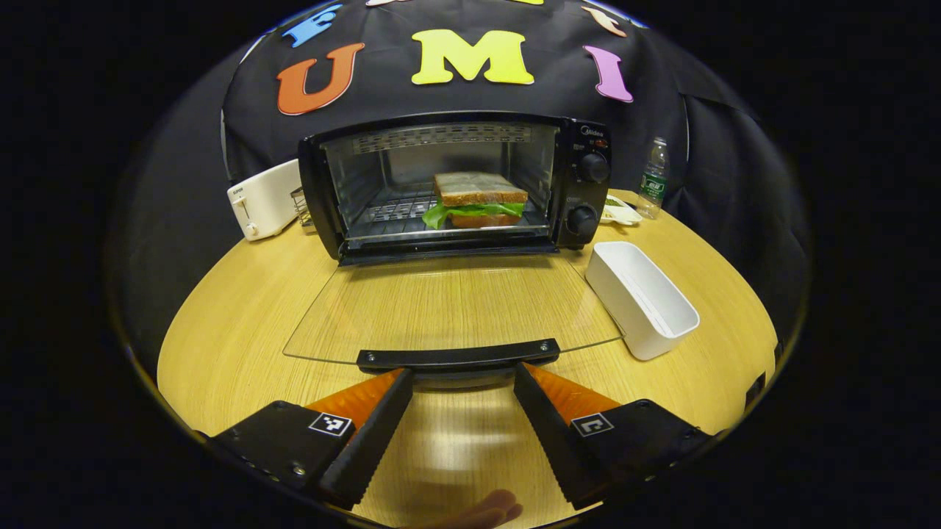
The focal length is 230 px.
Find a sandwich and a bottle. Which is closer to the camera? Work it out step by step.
Sandwich: at (481, 200), depth ≈ 24.2 cm
Bottle: at (655, 171), depth ≈ 30.4 cm
Compare the depths: 24.2 < 30.4
Answer: sandwich
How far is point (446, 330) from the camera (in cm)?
20.0
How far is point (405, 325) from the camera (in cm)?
20.5
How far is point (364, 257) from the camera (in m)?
0.253
